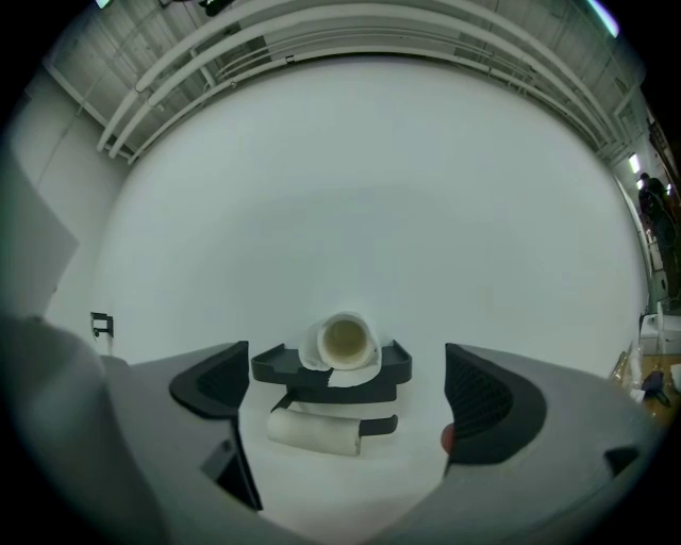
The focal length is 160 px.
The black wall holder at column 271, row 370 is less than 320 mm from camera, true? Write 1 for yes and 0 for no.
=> 1
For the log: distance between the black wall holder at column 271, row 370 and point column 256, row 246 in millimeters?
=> ~223 mm
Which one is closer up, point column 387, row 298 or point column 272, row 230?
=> point column 387, row 298
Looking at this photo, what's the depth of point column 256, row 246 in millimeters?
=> ~281 mm
